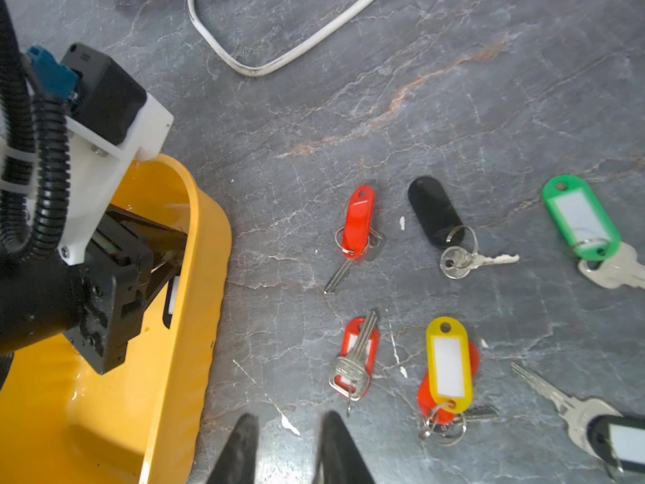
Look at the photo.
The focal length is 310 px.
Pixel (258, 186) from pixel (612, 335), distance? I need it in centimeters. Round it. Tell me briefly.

roughly 24 cm

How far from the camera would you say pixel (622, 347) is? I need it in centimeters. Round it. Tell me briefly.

Close to 18 cm.

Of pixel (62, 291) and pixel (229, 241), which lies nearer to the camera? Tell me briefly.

Pixel (62, 291), I think.

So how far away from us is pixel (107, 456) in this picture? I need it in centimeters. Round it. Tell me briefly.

Somewhere near 23 cm.

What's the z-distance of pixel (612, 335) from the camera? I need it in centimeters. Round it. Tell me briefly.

Depth: 18 cm.

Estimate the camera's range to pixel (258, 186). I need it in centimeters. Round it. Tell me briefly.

About 25 cm from the camera.

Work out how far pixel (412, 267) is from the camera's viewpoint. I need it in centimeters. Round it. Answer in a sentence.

It's about 21 cm away.

